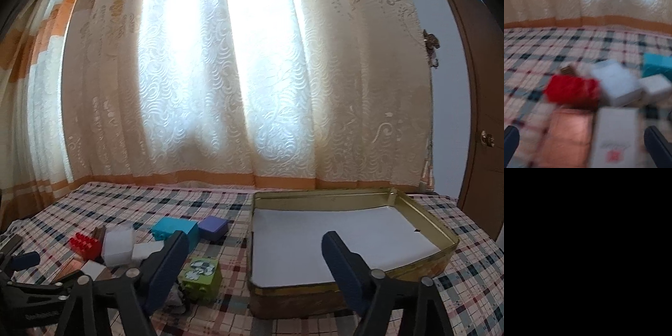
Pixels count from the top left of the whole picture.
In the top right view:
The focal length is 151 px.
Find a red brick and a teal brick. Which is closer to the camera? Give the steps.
Red brick: pixel (571, 88), depth ≈ 17.0 cm
Teal brick: pixel (660, 65), depth ≈ 20.9 cm
Depths: 17.0 < 20.9
Closer to the camera: red brick
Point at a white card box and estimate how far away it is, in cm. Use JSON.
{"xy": [614, 146], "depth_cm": 12.3}
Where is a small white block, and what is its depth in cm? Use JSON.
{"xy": [655, 85], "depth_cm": 18.8}
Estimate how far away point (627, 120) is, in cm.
14.3
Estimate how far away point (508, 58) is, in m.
0.313
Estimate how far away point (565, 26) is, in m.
0.437
